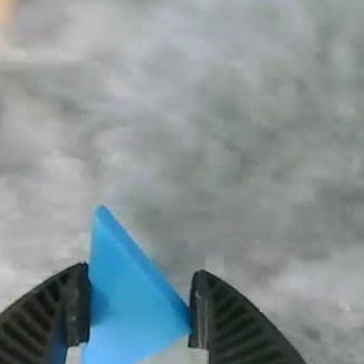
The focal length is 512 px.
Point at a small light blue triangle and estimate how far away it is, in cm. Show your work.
Location: (123, 311)
Endpoints: (91, 296), (184, 302)
Size in the image = sqrt((184 - 91)**2 + (302 - 296)**2) = 93 px
True size ~ 2.2 cm
Distance from the camera = focal length * true size / size in the image = 512 * 2.2 / 93 = 12.1 cm
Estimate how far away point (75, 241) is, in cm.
14.6
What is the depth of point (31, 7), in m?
0.118
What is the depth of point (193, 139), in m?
0.132
